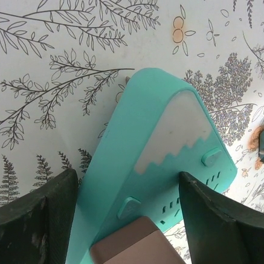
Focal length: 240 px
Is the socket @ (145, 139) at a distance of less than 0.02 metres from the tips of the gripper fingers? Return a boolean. False
